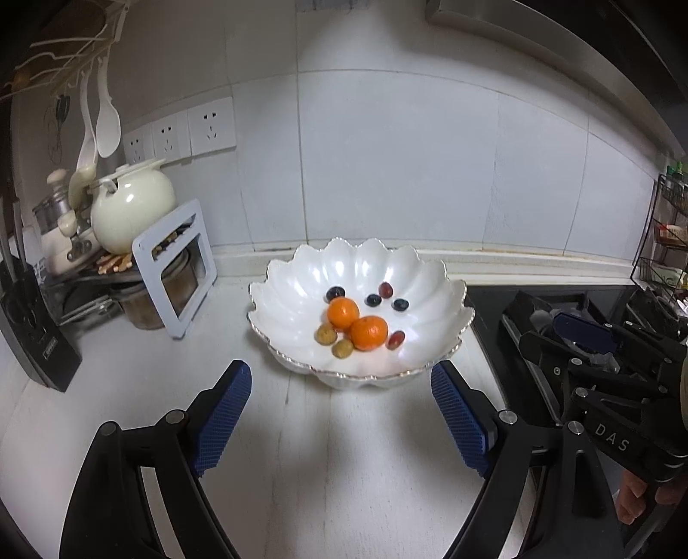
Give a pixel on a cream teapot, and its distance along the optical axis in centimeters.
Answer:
(132, 210), 27.5 centimeters

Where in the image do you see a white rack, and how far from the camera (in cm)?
(176, 265), 35.8 cm

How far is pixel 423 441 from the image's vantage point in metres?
0.228

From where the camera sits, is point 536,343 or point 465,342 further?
point 465,342

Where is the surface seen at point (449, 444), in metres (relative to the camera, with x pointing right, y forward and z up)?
(0.111, 0.221, -0.156)

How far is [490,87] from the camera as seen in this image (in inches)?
11.32

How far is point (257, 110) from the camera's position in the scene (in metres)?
0.330

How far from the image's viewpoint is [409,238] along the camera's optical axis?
46.5cm

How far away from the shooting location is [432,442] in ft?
0.742

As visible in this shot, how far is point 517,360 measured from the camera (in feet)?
0.972

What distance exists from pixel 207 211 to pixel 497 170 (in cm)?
53.5

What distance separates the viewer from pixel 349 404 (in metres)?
0.271

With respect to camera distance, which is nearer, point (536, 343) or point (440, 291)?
point (536, 343)

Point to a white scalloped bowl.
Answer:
(297, 278)

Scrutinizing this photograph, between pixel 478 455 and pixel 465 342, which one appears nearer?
pixel 478 455

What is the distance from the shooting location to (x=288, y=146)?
1.214ft

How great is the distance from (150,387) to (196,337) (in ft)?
0.359

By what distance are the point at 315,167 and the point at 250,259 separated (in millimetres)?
205

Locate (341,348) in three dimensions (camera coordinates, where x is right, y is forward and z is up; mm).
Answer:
(0, 310, -68)

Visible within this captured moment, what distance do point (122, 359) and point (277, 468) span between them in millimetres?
310
